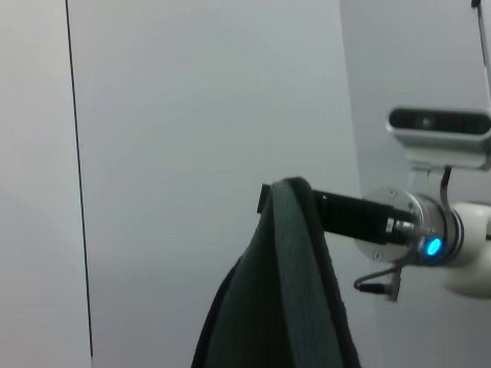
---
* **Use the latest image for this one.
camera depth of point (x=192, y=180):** 0.789 m.
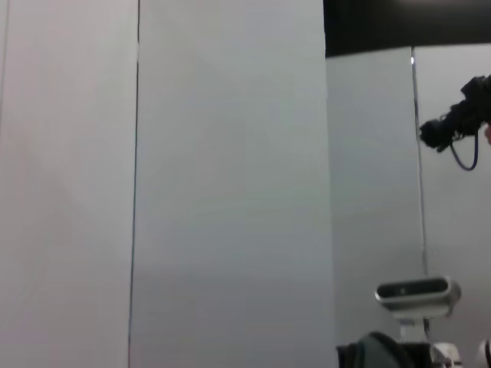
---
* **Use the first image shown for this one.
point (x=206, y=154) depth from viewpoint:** 0.789 m.
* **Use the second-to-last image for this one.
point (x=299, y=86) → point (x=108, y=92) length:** 0.239 m.
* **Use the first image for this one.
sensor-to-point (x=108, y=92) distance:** 0.798 m.
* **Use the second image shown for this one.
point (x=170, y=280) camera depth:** 0.821 m.
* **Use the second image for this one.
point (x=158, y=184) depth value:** 0.837 m.
